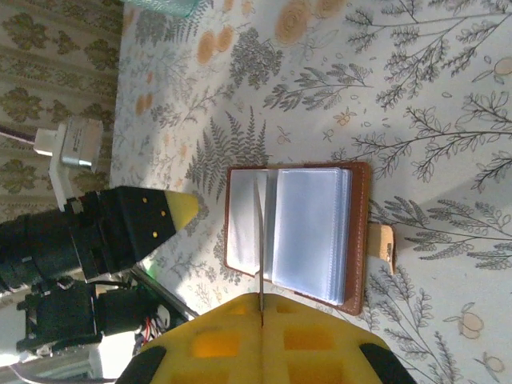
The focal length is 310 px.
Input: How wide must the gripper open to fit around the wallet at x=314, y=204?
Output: 0.097 meters.
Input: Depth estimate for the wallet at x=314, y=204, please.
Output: 0.234 meters.
